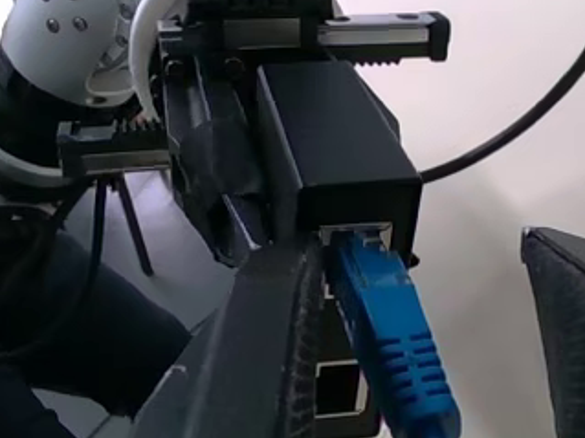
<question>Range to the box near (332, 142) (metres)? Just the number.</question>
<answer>0.123</answer>
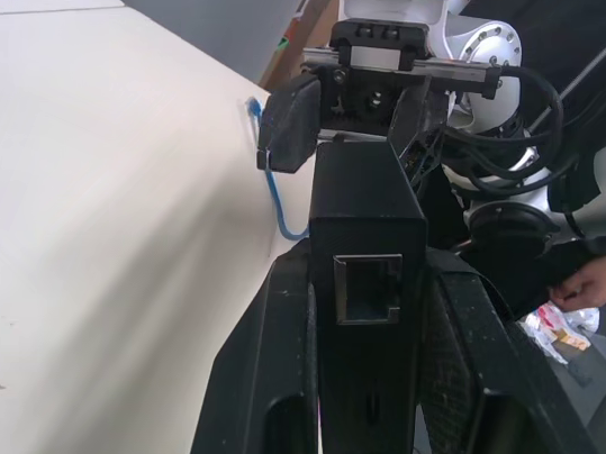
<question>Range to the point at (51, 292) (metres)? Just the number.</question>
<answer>0.211</answer>
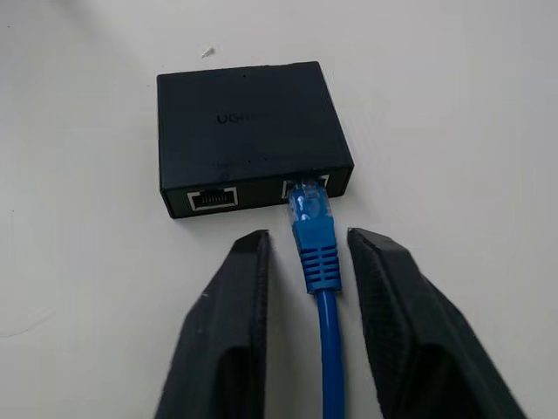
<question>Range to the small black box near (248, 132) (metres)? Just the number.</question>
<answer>0.108</answer>
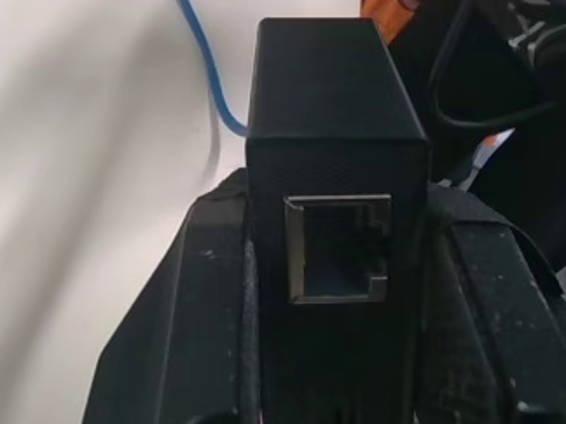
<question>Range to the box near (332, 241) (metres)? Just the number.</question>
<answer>0.080</answer>
